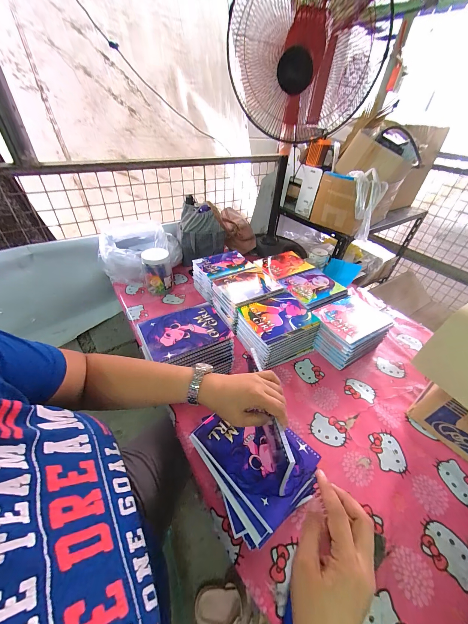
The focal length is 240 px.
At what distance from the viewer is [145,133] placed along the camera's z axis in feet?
4.088

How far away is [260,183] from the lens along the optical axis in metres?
1.285

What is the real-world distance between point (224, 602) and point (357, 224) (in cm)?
145.4

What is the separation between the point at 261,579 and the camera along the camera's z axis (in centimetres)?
37.6

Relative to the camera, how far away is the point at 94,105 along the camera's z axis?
1.131m

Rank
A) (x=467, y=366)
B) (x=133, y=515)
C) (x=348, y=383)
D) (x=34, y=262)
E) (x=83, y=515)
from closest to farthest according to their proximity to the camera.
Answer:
(x=83, y=515)
(x=133, y=515)
(x=467, y=366)
(x=348, y=383)
(x=34, y=262)

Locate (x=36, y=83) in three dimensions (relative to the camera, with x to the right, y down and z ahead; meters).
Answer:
(-0.845, -0.979, 1.015)

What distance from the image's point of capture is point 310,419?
0.582 meters

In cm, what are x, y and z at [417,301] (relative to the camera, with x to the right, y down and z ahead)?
(114.0, -6.6, 147.3)

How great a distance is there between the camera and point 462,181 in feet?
4.205

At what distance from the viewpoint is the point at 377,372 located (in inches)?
27.74

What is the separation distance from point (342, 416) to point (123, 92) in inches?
67.61

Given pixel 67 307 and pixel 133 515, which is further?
pixel 67 307

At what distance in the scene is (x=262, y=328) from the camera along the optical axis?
652 millimetres

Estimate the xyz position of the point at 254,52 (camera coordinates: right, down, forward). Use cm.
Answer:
(6.6, -85.2, 77.7)

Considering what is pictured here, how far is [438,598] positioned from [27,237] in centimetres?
135.1

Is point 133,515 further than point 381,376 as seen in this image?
No

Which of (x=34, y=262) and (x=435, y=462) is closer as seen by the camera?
(x=435, y=462)

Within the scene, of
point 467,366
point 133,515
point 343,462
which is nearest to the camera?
point 133,515

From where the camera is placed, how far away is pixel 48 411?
261 millimetres

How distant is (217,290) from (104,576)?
26.17 inches

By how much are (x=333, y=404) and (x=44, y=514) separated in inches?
23.65

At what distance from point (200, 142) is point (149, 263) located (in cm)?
100.4
